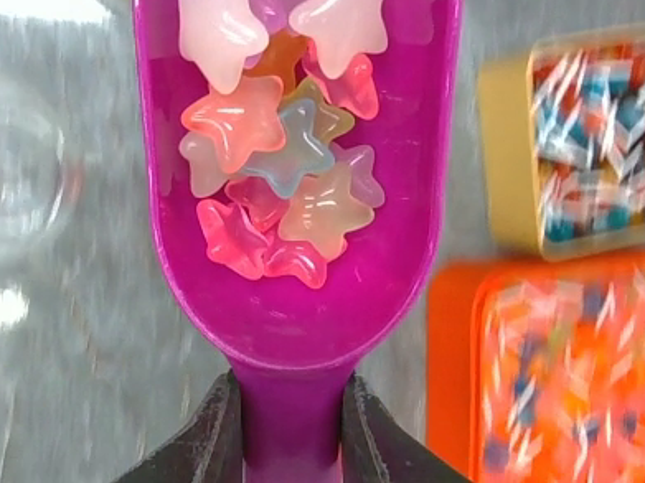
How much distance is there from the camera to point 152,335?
34.9 cm

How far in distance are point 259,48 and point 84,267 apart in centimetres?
24.9

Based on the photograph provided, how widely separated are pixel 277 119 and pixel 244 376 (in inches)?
2.00

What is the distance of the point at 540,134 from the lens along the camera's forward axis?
0.40m

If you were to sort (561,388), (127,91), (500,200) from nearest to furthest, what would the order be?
(127,91)
(500,200)
(561,388)

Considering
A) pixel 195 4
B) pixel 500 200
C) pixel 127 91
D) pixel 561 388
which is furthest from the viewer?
pixel 561 388

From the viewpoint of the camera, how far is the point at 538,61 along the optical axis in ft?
1.28

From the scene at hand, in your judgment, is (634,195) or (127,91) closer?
(127,91)

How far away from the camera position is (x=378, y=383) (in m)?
0.40

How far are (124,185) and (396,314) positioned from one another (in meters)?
0.25

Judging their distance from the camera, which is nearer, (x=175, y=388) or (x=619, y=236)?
(x=175, y=388)

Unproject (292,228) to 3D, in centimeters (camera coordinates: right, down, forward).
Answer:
(-0.6, -0.2, 12.6)

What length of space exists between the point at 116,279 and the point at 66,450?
99 mm

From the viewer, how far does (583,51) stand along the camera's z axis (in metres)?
0.40

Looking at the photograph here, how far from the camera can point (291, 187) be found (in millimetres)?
124

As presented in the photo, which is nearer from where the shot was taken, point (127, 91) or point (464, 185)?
point (127, 91)

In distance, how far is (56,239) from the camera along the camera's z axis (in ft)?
1.08

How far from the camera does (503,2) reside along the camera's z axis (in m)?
0.40

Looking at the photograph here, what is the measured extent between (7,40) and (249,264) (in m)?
0.25

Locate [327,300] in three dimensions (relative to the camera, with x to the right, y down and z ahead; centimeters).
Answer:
(0.1, 1.2, 12.8)

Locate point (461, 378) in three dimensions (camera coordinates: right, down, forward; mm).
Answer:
(80, 79, 369)

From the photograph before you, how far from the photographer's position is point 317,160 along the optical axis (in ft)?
0.41

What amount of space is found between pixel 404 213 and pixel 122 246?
247 millimetres
